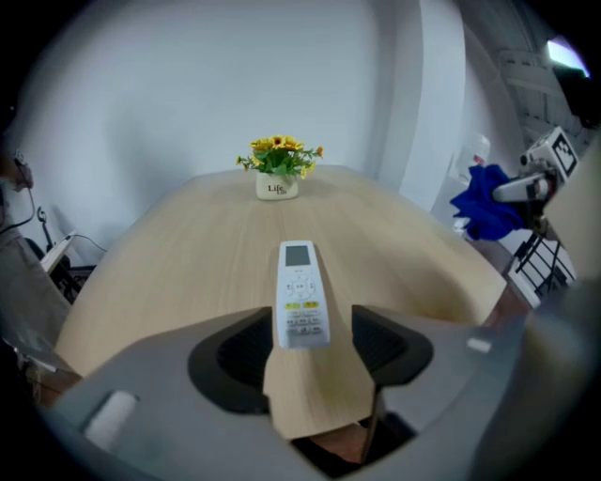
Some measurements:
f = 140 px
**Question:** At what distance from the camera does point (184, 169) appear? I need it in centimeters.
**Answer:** Point (184, 169) lies at roughly 68.4 centimeters from the camera.

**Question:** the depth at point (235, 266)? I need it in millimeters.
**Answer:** In this image, the depth of point (235, 266) is roughly 200 millimeters.

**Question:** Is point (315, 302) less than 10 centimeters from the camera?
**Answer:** No.

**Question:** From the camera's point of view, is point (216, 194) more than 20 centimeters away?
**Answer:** Yes.

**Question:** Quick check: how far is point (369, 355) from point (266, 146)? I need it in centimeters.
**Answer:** The distance from point (369, 355) to point (266, 146) is 39.5 centimeters.

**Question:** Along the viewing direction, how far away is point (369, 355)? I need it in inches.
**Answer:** Point (369, 355) sits 2.6 inches from the camera.

